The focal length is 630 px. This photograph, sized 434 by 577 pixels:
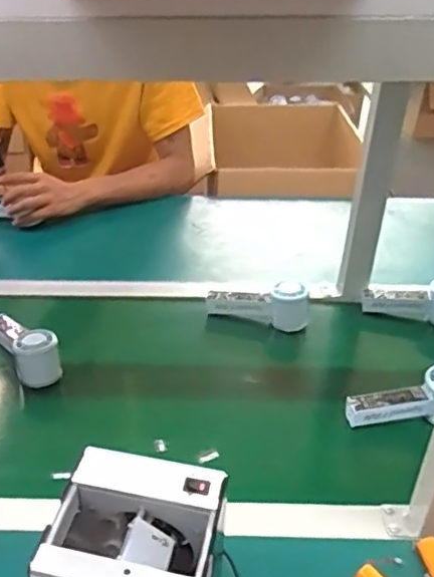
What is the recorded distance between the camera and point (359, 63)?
0.466 metres

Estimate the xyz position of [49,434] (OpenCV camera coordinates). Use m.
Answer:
(-0.227, 0.197, 0.830)

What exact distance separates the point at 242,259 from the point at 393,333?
0.999 feet

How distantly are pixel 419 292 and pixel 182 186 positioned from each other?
0.579 m

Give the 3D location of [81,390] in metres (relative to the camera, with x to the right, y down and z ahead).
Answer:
(-0.184, 0.139, 0.840)

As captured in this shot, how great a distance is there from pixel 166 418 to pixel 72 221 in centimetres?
52.9

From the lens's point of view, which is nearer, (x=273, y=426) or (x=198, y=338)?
(x=273, y=426)

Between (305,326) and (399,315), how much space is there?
0.161m

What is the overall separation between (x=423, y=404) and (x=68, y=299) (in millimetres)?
559

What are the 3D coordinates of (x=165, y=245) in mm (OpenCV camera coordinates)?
(-99, -79, 1178)

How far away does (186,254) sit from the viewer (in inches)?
46.00

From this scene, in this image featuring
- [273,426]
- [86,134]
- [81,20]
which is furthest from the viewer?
[86,134]

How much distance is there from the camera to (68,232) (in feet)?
3.895

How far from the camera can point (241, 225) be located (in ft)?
4.201

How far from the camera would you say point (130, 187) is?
1.296m

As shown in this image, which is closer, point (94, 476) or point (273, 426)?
point (94, 476)

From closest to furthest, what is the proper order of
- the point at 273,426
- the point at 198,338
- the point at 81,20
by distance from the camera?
the point at 81,20, the point at 273,426, the point at 198,338

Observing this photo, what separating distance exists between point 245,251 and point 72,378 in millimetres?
481

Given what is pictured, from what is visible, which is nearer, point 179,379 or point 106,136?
point 179,379

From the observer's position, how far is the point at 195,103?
1326 mm

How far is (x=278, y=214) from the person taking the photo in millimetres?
1319

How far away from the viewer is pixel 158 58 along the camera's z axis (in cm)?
45.8

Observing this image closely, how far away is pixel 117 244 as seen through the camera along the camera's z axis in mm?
1155
